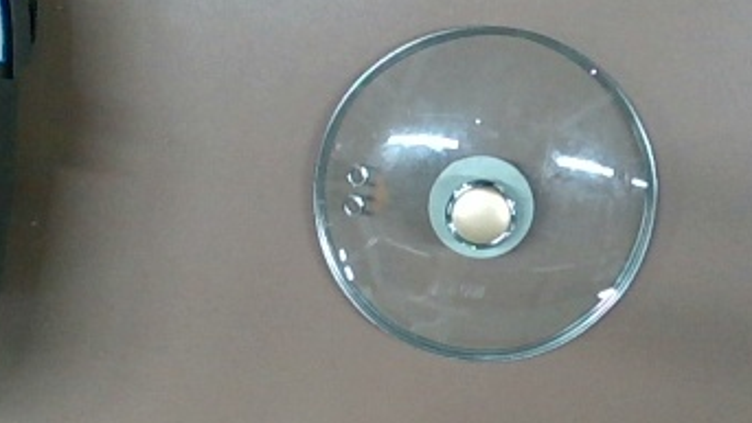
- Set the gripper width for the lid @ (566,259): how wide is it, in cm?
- approximately 24.2 cm
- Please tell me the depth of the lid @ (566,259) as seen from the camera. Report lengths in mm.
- approximately 610 mm
